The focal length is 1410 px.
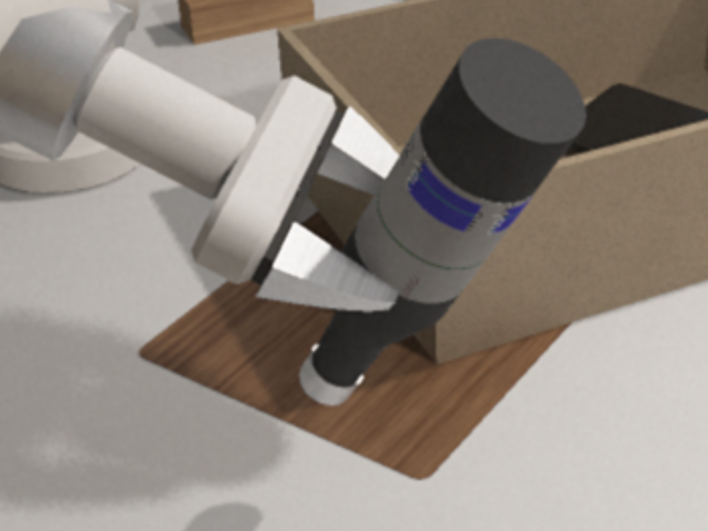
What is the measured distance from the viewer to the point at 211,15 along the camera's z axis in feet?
4.12

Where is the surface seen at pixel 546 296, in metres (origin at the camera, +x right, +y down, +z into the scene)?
(0.121, 0.020, 0.883)

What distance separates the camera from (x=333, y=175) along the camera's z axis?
69.6 centimetres

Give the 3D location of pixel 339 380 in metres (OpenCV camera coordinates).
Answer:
(-0.007, 0.059, 0.731)

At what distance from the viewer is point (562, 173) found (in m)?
0.83

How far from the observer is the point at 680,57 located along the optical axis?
1160 millimetres

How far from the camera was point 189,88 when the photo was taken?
0.65m

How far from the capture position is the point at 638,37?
3.709ft

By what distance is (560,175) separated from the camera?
0.83 meters

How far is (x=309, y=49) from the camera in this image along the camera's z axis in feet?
3.33

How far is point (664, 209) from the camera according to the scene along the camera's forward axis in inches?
34.81
